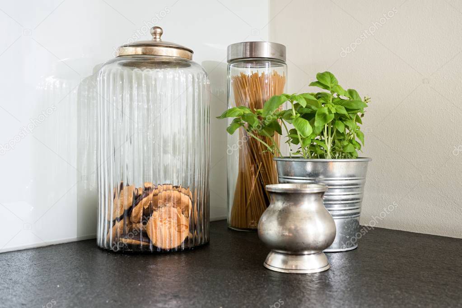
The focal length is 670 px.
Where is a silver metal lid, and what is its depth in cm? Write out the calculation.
Pixel: (156, 47)
Endpoints: (119, 47), (192, 49)
Span in the image = √((192 - 119)² + (49 - 47)²) = 73 px
Physical span ≈ 10.3 cm
Depth = focal length · physical span / span in the image = 670 · 10.3 / 73 = 94.5 cm
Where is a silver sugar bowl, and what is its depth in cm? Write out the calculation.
Pixel: (297, 228)
Endpoints: (295, 184), (298, 272)
Span in the image = √((298 - 295)² + (272 - 184)²) = 88 px
Physical span ≈ 11.2 cm
Depth = focal length · physical span / span in the image = 670 · 11.2 / 88 = 85.3 cm
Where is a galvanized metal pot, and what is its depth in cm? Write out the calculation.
Pixel: (337, 192)
Endpoints: (308, 159), (357, 246)
Span in the image = √((357 - 308)² + (246 - 159)²) = 100 px
Physical span ≈ 14.1 cm
Depth = focal length · physical span / span in the image = 670 · 14.1 / 100 = 94.5 cm
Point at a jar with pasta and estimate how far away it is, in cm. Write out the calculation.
Pixel: (242, 148)
Endpoints: (245, 230), (259, 41)
Span in the image = √((259 - 245)² + (230 - 41)²) = 190 px
Physical span ≈ 31.2 cm
Depth = focal length · physical span / span in the image = 670 · 31.2 / 190 = 110.0 cm
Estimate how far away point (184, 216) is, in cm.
95.5
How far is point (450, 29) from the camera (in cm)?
105.5
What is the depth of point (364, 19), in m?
1.169
